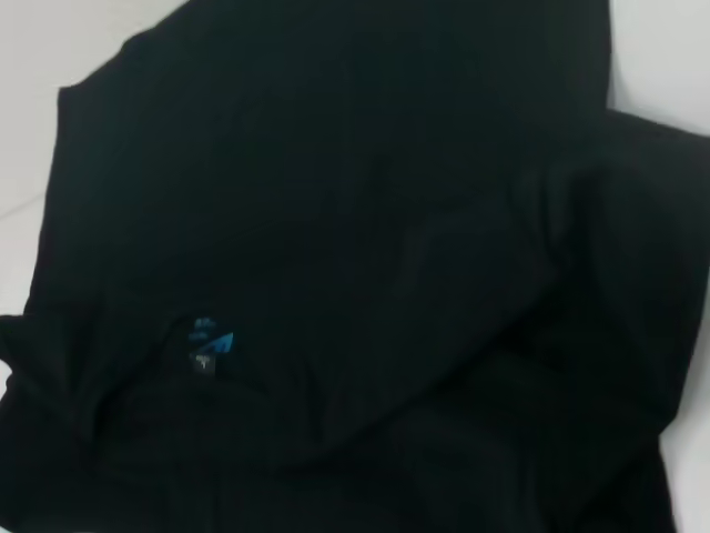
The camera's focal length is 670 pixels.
(1) What's the z-distance of point (x=423, y=188) from the camera (centimetres)?
Solution: Depth: 34.9 centimeters.
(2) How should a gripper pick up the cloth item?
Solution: Pinch a fold or edge gently
(3) Which one is more in the foreground, the black shirt at pixel (x=355, y=243) or point (x=661, y=122)?
Solution: Point (x=661, y=122), I think.
(4) Which is at a greater distance from the camera, the point at pixel (x=212, y=343) or point (x=275, y=444)?
Solution: the point at pixel (x=212, y=343)
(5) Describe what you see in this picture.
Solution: A dark, rumpled garment, probably a shirt, lies on a pale surface with a small blue marking near its collar.
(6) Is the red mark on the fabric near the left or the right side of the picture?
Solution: The mark is blue rather than red, and it is towards the left.
(7) From where this photo was taken, how far away is point (x=616, y=91) (centimetres)?
Solution: Point (x=616, y=91) sits about 29.5 centimeters away.
